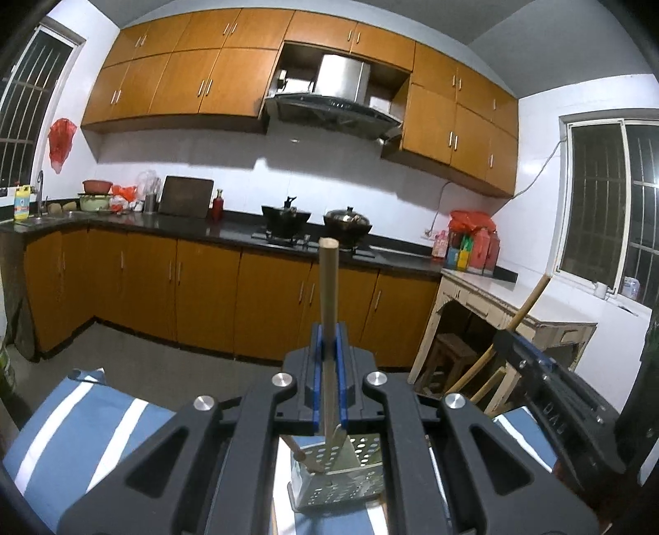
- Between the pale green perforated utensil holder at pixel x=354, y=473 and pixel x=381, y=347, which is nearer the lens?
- The pale green perforated utensil holder at pixel x=354, y=473.
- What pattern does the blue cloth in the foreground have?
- White stripes
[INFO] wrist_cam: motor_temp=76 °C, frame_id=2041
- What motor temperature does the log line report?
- The log line reports a motor temperature of 76 °C.
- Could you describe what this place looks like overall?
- This is a kitchen with orange-brown cabinets above and below a dark countertop, seen through a wide, curved lens. Two dark pots sit on the stove beneath a range hood, and there are barred windows on both sides. In the foreground, a black gripper is around a wooden stick above a perforated container on a blue and white striped surface.
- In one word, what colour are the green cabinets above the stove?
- Orange
